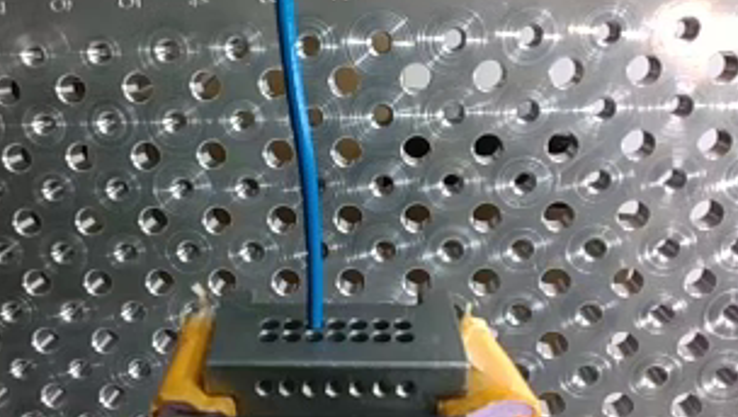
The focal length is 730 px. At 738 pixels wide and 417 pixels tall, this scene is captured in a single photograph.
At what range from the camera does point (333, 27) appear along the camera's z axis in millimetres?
203

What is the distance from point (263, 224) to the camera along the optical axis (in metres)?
0.22

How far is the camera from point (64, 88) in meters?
0.21

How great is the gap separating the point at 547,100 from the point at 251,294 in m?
0.10

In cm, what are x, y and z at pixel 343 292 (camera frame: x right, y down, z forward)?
(-0.8, 2.6, 22.3)

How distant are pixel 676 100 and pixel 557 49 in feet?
0.12

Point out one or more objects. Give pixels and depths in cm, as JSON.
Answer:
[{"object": "connector", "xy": [336, 345], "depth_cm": 11.6}]

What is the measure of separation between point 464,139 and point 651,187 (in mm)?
54

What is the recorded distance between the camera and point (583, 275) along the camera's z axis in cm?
21.8

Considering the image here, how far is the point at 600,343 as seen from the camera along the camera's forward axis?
22.3cm

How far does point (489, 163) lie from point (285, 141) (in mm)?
59

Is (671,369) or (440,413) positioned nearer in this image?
(440,413)

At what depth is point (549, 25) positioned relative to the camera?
0.658ft

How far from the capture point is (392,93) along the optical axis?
8.16 inches

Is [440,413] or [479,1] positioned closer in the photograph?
[440,413]

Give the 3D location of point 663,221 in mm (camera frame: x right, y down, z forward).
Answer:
(83, 4, 213)

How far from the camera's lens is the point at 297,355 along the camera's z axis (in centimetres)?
11.4

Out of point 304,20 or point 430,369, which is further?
point 304,20
